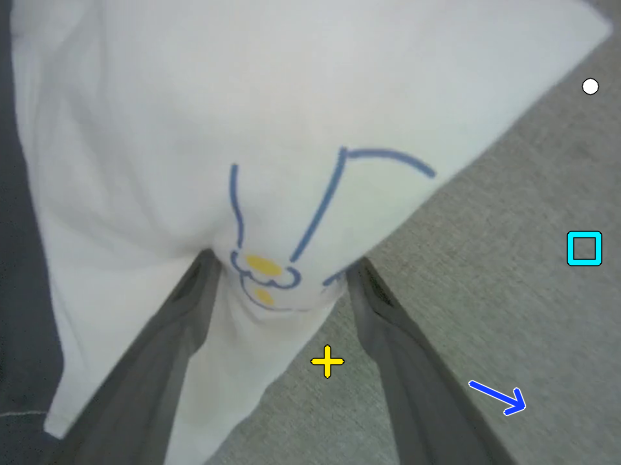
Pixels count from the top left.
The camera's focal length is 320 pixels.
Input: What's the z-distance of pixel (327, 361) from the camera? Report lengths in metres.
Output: 0.105 m.
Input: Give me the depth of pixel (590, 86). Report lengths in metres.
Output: 0.105 m.
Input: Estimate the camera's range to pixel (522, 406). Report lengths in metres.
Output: 0.106 m.
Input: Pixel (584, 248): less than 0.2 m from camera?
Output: Yes.
